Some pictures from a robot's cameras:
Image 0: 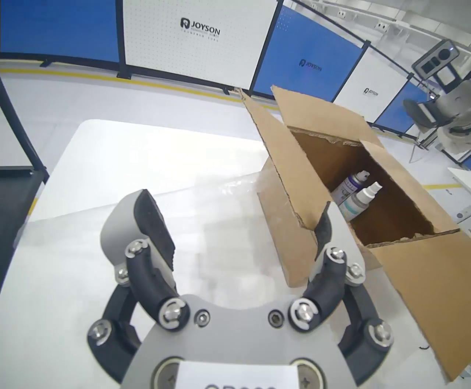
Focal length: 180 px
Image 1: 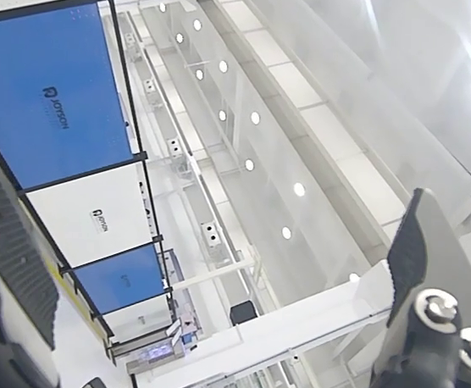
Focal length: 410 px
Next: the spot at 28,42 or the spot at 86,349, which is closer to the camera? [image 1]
spot at 28,42

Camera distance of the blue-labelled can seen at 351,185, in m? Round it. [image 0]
0.40

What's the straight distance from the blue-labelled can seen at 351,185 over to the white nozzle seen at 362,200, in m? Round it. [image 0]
0.08

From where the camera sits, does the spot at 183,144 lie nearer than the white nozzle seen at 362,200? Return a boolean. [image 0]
False

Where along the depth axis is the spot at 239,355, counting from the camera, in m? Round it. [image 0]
0.05

